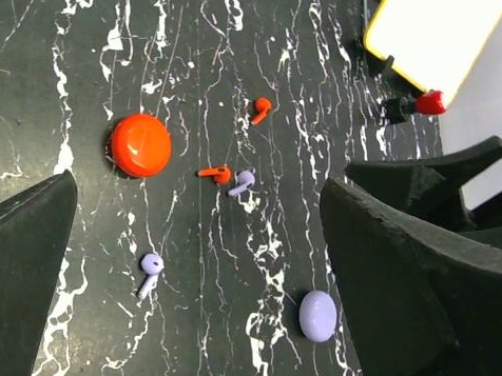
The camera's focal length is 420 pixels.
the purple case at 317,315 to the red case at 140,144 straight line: 26.2 centimeters
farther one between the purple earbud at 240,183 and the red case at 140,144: the purple earbud
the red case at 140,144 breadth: 4.9 centimeters
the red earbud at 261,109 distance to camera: 43.3 centimeters
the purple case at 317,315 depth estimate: 41.5 centimeters
